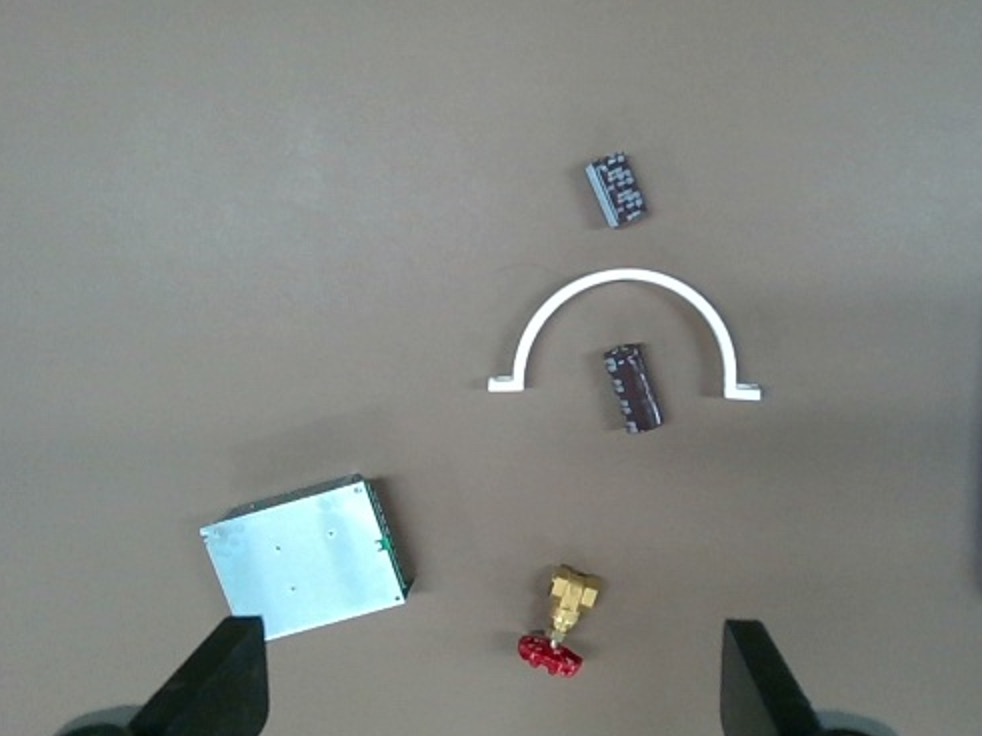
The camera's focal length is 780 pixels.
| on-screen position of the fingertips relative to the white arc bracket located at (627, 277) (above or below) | below |
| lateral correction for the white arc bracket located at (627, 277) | right |
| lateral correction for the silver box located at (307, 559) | left |
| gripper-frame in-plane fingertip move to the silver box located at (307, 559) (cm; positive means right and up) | (-16.5, -11.4) |
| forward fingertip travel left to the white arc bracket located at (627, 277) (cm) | 39.9 |
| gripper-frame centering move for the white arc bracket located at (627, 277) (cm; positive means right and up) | (7.0, 9.3) |
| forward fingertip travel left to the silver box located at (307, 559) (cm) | 40.0 |
